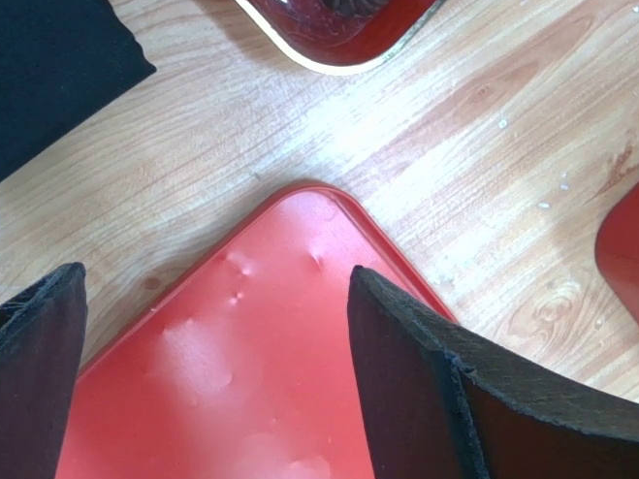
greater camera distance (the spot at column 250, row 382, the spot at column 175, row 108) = The spot at column 250, row 382
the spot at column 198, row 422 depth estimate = 240 millimetres
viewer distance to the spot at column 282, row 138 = 222 millimetres
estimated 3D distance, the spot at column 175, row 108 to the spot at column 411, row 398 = 138 millimetres
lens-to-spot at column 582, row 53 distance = 257 millimetres
